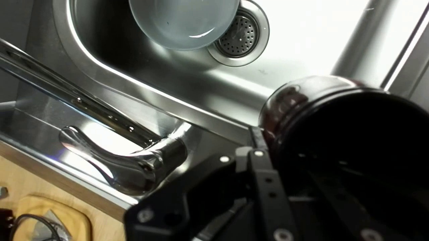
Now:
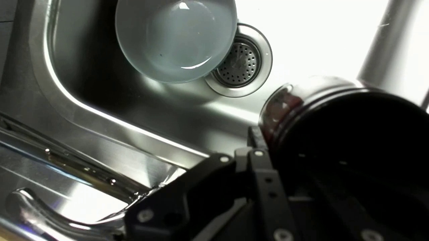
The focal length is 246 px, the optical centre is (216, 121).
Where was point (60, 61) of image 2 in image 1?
[81, 24]
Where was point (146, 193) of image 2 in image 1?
[159, 141]
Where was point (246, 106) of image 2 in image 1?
[243, 75]
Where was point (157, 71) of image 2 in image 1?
[163, 38]
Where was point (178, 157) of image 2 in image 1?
[185, 114]
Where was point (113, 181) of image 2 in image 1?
[131, 128]
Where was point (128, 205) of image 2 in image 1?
[143, 148]
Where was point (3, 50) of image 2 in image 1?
[30, 10]
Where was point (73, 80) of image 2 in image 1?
[93, 42]
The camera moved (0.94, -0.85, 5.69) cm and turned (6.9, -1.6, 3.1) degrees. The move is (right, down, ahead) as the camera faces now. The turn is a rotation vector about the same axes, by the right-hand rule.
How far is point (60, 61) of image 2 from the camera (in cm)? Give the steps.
In image 1: (81, 24)
Lens distortion: small
Corrected for the turn = (81, 24) rotated by (-6.9, 1.6, -3.1) degrees = (91, 65)
Shift in x = 91 - 60 = 31 px
Pixels from centre = 91 - 216 = -125 px
Depth = (focal length · move right - pixels from centre · move ahead) / shift = (246 · 0.94 - (-125) · 5.69) / 31 = (231.24 - (-711.25)) / 31 = 942.49 / 31 = 30.4 cm
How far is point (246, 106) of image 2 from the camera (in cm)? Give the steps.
In image 1: (243, 75)
Lens distortion: small
Corrected for the turn = (243, 75) rotated by (-6.9, 1.6, -3.1) degrees = (248, 103)
Shift in y = 103 - 106 = -3 px, too small to triangulate
Depth ≈ 40.2 cm
